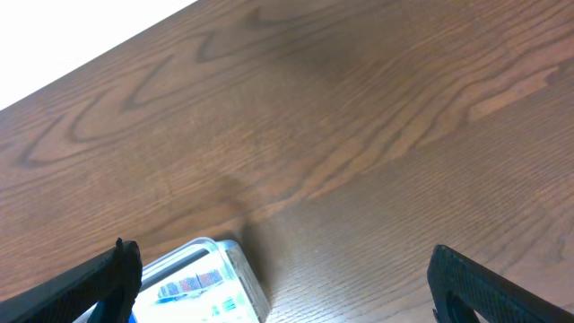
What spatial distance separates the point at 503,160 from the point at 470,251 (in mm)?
117

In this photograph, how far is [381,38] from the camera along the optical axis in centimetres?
39.4

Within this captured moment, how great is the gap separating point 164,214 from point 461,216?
0.384 metres

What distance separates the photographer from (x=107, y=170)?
43.1 cm

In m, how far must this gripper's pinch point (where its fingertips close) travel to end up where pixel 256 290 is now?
0.273

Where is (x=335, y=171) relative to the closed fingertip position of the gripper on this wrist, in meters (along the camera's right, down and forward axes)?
(0.067, -0.020, 0.282)

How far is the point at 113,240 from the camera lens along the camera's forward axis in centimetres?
41.3

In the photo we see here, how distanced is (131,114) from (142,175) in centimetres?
9.6

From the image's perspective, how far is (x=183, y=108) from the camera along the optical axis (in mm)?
426

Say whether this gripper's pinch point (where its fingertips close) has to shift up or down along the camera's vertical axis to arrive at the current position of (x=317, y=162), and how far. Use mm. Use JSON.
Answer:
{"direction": "up", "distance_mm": 32}

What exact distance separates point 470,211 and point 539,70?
7.69 inches

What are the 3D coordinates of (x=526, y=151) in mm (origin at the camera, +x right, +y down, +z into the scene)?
(288, -11, 344)

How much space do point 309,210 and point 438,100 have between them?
215 mm

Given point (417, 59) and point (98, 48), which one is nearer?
point (417, 59)

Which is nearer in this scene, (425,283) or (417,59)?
(425,283)

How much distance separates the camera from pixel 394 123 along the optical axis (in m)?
0.374

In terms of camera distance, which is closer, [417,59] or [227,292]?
[227,292]

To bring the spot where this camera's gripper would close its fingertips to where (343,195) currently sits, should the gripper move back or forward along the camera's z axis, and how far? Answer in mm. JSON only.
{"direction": "forward", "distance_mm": 276}

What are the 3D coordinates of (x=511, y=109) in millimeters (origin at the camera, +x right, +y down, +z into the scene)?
(279, -62, 353)

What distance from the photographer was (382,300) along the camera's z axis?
345mm

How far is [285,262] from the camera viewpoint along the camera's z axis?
37.0 centimetres

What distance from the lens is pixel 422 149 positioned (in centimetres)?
36.3

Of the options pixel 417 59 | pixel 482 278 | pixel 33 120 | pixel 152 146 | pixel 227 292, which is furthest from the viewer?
pixel 33 120

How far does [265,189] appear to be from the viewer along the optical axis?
388mm

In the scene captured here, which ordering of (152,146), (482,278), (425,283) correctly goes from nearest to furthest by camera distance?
(482,278) → (425,283) → (152,146)

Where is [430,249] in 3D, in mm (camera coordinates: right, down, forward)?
(174, 107, 345)

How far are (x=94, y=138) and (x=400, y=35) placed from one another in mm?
470
